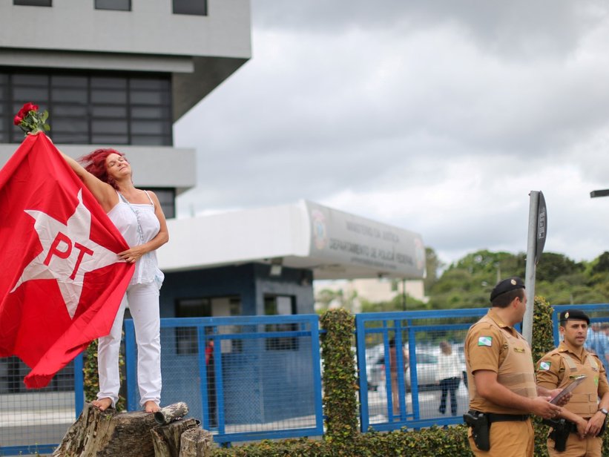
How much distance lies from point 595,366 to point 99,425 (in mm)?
4310

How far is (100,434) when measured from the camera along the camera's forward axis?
20.5 ft

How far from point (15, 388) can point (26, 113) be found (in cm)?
396

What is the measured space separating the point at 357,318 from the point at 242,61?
19.0m

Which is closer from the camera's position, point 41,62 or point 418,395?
point 418,395

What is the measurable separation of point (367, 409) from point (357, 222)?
41.5ft

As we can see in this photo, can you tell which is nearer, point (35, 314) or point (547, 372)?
point (35, 314)

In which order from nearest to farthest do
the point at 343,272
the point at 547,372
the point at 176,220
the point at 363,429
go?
the point at 547,372 → the point at 363,429 → the point at 176,220 → the point at 343,272

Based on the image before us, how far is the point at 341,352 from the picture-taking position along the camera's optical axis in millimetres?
10391

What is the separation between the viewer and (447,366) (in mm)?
10809

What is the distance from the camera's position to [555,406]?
5.96 meters

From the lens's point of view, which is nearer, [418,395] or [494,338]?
[494,338]

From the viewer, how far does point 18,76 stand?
2744cm

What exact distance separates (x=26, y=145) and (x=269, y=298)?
1695cm

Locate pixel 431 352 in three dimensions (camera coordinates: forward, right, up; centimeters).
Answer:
(1091, 160, -157)

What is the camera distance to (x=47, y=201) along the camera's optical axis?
21.1 feet

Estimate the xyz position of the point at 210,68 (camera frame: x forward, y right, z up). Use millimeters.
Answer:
(29018, -3172, 5382)

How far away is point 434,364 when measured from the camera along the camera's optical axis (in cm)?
1082

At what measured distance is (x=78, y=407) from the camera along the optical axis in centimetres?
926

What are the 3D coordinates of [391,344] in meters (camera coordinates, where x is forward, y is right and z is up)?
(10.89, 1.09, -1.46)

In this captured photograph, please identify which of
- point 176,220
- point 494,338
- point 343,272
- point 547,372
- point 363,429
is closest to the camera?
point 494,338

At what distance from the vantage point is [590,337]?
11511mm

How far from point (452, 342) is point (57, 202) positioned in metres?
6.13
